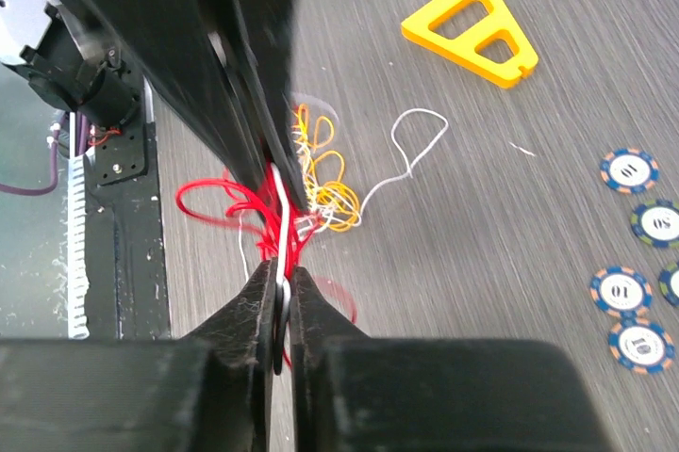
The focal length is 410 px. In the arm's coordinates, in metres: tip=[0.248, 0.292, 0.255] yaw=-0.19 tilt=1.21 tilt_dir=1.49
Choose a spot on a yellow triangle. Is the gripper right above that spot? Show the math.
Yellow triangle: pixel (498, 27)
Where the gripper would land: (355, 325)
Offset right in the picture ≈ 0.152 m
Offset up in the picture ≈ 0.277 m
Picture right, in the arm's axes = (cos(yaw), sin(yaw)) = (cos(-0.19), sin(-0.19)) = (0.982, -0.189)
Picture up, in the arm's axes = (-sin(yaw), cos(yaw)) = (0.189, 0.982)
Move = offset right × picture right + offset up × picture up = 0.152 × (0.982, -0.189) + 0.277 × (0.189, 0.982) = (0.202, 0.243) m
Target = tip + move = (0.248, 0.292) + (0.202, 0.243) = (0.450, 0.535) m
Distance to move = √(0.202² + 0.243²) = 0.316 m
Lined up (within 0.02 m)? 0.316 ≥ 0.02, so no
